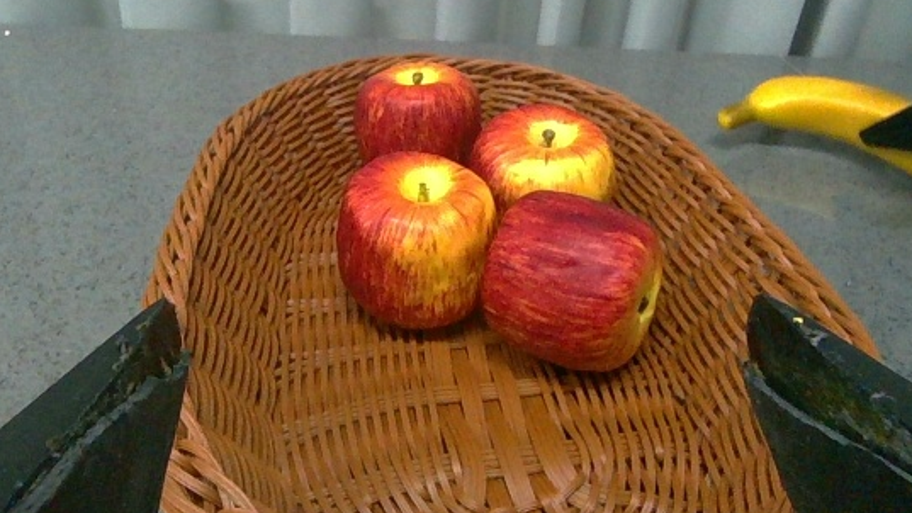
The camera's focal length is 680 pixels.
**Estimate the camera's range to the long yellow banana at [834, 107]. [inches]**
The long yellow banana at [834, 107] sits about 17.3 inches away.

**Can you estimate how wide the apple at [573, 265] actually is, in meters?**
I'd put it at 0.065 meters.

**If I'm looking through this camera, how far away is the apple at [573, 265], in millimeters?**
I'd say 242 millimeters.

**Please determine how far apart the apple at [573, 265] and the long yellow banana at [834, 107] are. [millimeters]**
Around 309 millimeters, point to point.

